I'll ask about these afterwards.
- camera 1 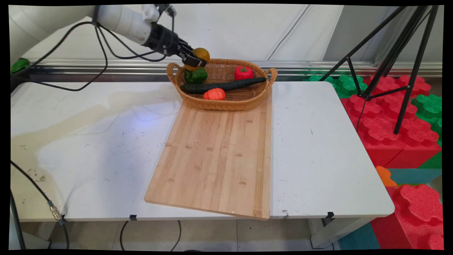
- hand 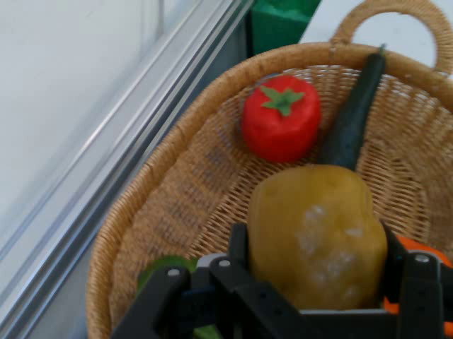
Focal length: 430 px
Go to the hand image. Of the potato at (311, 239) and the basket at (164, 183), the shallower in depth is the potato.
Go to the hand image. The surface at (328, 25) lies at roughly 0.539 m from the camera.
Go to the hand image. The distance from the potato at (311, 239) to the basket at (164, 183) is 0.226 m.
